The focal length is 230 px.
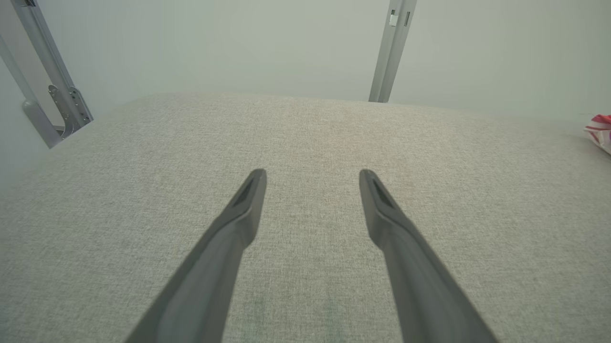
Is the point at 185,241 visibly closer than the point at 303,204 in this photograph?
Yes

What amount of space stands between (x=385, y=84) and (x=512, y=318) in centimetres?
68.8

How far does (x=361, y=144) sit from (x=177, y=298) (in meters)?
0.271

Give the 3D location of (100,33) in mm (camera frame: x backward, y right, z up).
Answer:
(-627, -594, 368)

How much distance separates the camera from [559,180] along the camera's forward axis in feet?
0.874

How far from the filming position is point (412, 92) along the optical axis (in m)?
0.749

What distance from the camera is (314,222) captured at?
20.3cm

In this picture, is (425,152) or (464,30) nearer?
(425,152)

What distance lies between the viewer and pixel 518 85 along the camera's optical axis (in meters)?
0.726

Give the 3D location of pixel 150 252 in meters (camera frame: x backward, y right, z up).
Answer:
(-0.173, -0.121, -0.069)

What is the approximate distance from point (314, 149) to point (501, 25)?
733mm

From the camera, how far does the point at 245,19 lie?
2.027 feet

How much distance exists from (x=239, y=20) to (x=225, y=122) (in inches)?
17.32

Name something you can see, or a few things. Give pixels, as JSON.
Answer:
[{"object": "garment", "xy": [601, 128]}]

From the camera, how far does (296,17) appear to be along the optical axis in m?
0.616

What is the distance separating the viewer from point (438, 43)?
0.660m

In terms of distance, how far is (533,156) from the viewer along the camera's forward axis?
30.6 cm
